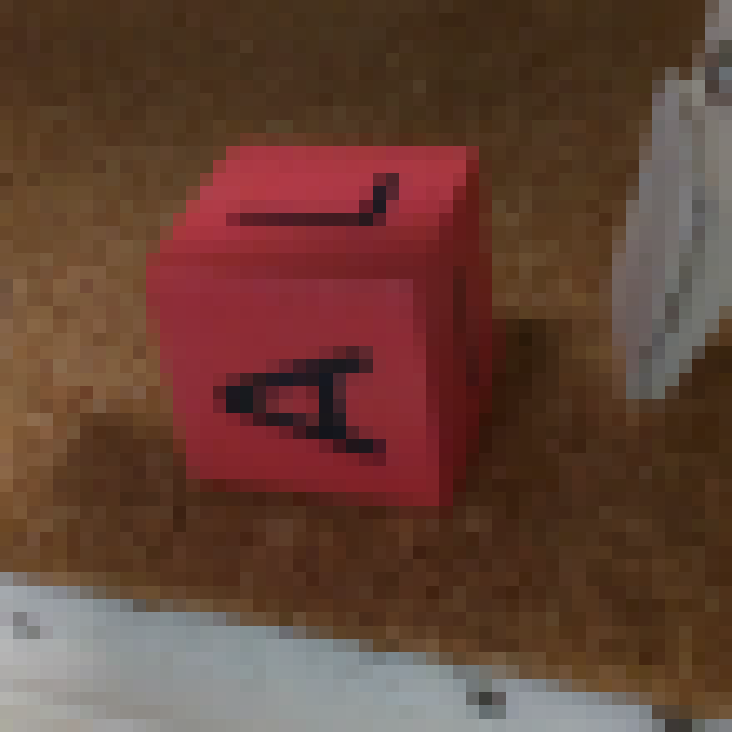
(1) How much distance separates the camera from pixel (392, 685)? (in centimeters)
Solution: 17.0 cm.
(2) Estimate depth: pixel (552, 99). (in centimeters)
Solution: 27.2 cm.
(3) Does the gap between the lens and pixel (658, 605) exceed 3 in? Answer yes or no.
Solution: Yes.
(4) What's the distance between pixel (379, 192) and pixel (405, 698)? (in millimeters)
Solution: 63 mm.
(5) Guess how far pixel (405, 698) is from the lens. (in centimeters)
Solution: 17.1 cm.
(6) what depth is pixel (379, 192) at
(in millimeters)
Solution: 179 mm.
